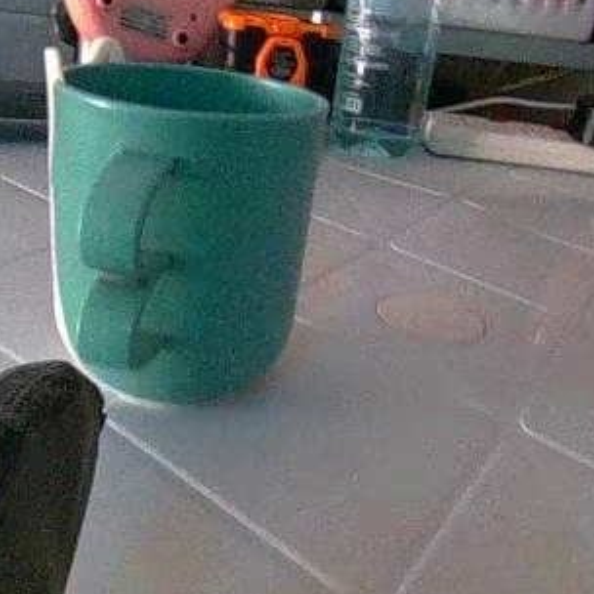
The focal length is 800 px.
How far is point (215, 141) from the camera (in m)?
0.200
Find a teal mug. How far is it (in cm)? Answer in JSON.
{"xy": [184, 165], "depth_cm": 20.2}
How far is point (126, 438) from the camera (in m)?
0.234
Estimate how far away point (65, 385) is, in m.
0.089
